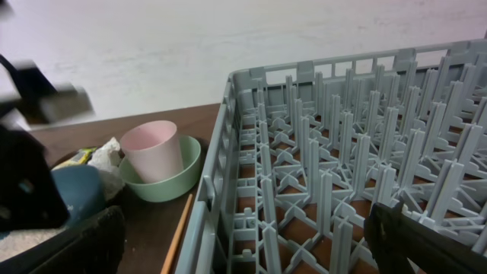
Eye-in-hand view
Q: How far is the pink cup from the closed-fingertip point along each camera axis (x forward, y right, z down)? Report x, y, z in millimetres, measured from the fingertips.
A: (214, -99, -8)
